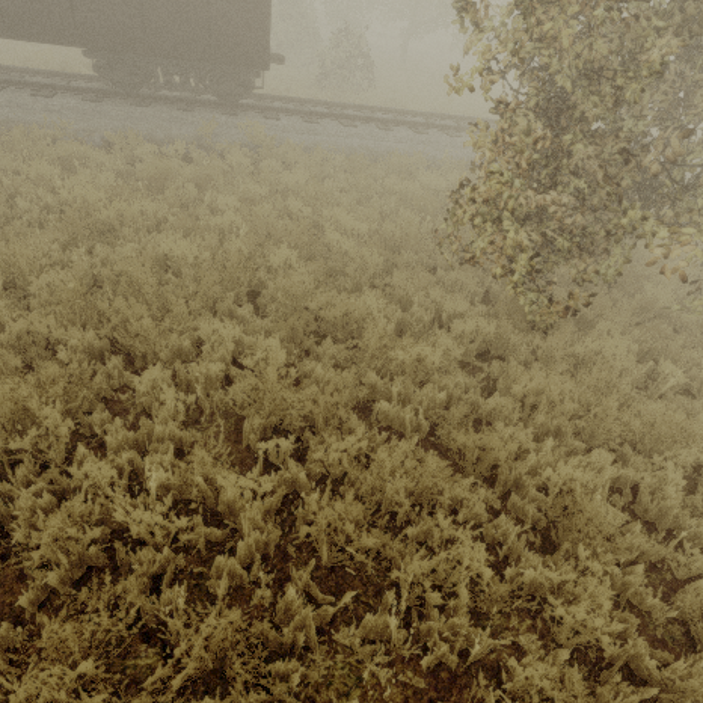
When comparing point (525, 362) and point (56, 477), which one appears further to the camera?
point (525, 362)

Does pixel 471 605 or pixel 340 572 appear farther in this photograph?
pixel 340 572

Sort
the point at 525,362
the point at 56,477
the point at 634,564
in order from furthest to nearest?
1. the point at 525,362
2. the point at 634,564
3. the point at 56,477

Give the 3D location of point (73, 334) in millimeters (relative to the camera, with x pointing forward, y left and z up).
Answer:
(5152, 2915, 164)

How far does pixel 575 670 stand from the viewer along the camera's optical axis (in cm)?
286

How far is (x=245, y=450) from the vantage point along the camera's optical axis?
15.2 feet

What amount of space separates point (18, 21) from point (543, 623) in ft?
45.1

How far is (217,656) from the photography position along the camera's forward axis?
116 inches

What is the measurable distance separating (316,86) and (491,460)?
18.3 m

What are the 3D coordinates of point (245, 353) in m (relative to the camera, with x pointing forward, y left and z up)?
(5.29, 1.15, -0.04)

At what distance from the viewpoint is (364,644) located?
332 cm

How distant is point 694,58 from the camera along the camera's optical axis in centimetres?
612

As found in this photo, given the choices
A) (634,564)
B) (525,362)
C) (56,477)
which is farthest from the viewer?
(525,362)

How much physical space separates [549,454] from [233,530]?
295 centimetres

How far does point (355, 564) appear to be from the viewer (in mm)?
3805

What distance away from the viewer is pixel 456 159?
1306cm

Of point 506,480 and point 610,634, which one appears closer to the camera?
point 610,634

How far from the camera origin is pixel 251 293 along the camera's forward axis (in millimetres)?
7045

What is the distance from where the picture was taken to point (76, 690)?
2.86 metres

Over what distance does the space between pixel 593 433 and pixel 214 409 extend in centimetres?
407

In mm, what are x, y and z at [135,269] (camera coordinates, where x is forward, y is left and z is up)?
(6001, 2628, 979)

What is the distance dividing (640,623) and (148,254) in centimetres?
698

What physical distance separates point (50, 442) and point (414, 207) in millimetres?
7844
